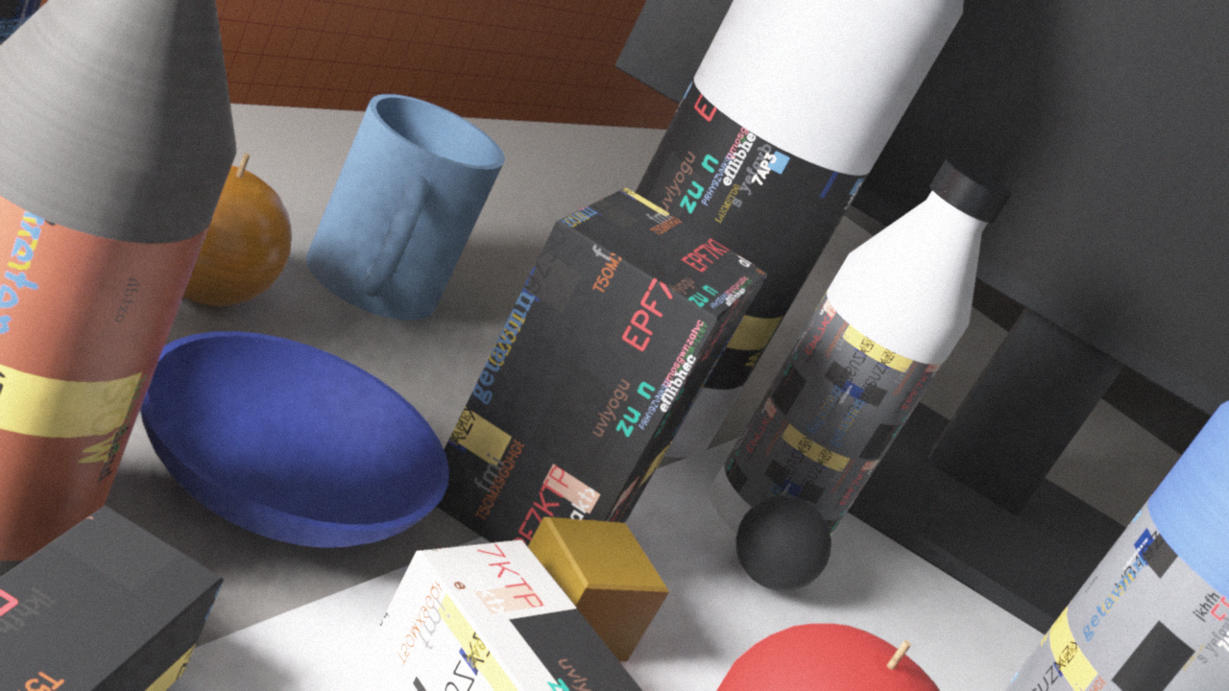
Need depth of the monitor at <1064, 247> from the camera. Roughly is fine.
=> It's about 70 centimetres away.
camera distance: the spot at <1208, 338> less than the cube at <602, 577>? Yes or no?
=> No
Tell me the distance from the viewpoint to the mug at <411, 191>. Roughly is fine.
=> Estimated at 60 centimetres.
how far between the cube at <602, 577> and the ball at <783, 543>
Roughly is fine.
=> Roughly 12 centimetres in a straight line.
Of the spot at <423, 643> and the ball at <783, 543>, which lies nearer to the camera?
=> The spot at <423, 643> is nearer.
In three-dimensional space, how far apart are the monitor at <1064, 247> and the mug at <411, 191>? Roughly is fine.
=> Somewhere around 33 centimetres.
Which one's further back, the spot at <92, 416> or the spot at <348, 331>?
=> The spot at <348, 331> lies farther out.
